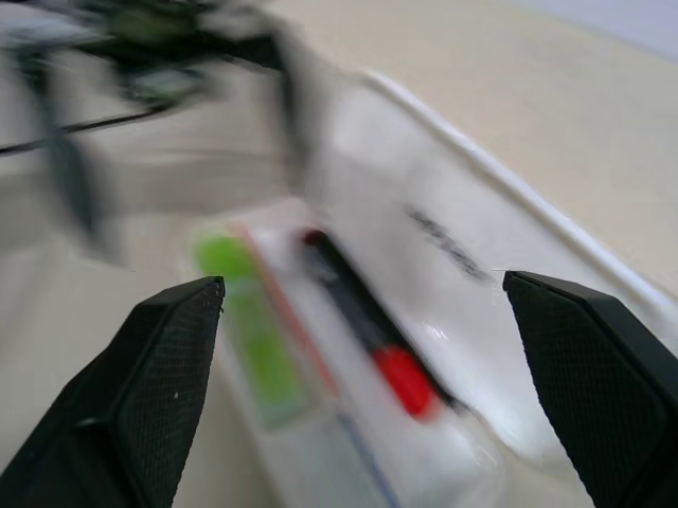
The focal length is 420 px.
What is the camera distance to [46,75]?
148mm

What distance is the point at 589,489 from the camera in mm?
70

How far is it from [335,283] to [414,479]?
4.42 inches

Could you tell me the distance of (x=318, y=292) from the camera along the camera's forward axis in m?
0.250

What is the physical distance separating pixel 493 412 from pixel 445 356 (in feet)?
0.110

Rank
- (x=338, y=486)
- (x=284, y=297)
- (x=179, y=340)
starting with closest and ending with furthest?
(x=179, y=340), (x=338, y=486), (x=284, y=297)

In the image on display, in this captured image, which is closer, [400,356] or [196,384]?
[196,384]

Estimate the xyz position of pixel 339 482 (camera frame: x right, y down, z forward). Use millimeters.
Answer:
(3, 102, 185)

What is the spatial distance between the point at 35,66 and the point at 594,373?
188 millimetres

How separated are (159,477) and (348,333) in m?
0.172

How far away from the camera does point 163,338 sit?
6.8 cm

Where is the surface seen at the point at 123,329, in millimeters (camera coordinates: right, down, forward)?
(-35, 13, 69)

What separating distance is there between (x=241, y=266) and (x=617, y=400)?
0.226m

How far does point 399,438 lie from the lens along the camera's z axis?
0.646 ft

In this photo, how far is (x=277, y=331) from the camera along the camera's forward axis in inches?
9.26

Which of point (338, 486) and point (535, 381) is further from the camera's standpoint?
point (338, 486)

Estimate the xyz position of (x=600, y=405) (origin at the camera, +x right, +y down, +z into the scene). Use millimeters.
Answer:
(43, 25, 67)

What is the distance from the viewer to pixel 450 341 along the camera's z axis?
21.4 centimetres

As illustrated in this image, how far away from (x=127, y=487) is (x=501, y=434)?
17.7cm

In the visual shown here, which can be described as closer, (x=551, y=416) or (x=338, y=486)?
(x=551, y=416)

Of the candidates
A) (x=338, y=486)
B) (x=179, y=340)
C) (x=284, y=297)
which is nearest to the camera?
(x=179, y=340)

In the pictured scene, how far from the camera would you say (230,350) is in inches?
9.00

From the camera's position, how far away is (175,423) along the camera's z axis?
0.070m
